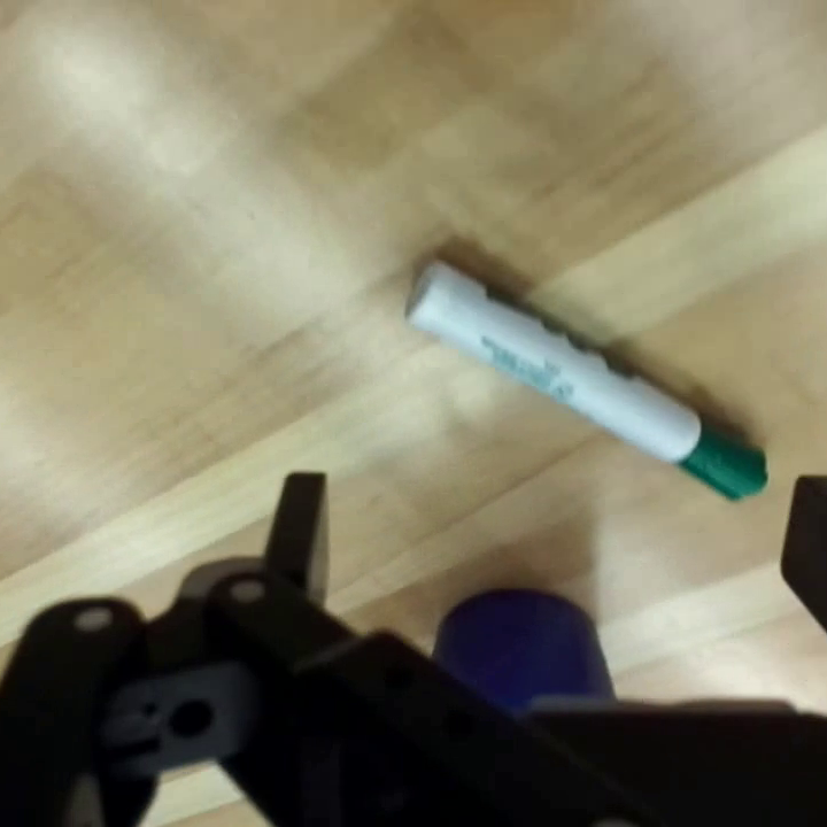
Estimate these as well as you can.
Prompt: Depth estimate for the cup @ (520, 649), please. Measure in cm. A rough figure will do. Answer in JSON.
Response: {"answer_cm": 28}

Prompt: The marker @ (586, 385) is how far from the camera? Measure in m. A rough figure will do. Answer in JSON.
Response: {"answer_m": 0.24}

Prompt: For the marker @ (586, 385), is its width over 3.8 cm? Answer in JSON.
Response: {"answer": false}

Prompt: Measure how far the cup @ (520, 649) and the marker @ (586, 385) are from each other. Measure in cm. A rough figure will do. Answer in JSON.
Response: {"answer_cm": 10}

